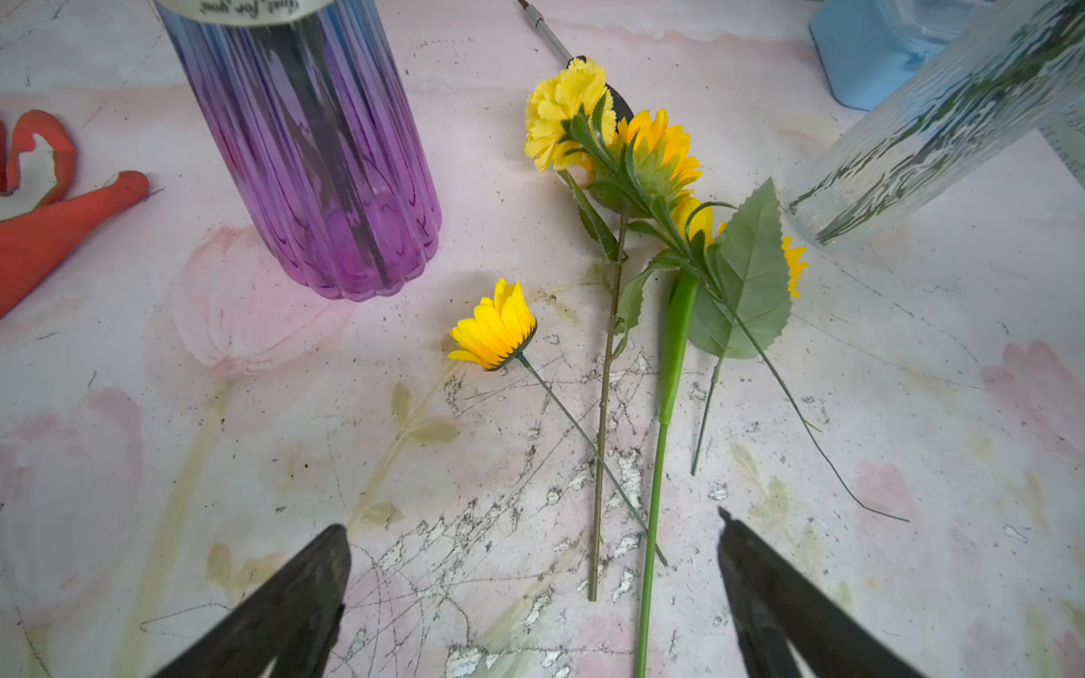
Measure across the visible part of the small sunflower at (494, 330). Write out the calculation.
True size ~ 3.5 cm
Endpoints: (474, 310), (519, 353)
Apparent size = sqrt((519 - 474)**2 + (353 - 310)**2) = 62 px
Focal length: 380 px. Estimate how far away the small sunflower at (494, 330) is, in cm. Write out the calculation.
Distance = focal length * true size / apparent size = 380 * 3.5 / 62 = 21.5 cm
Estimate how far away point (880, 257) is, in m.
0.352
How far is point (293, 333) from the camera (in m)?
0.242
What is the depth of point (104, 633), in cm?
18.1
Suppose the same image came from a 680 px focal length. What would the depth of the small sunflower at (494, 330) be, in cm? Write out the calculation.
Distance = focal length * true size / apparent size = 680 * 3.5 / 62 = 38.4 cm
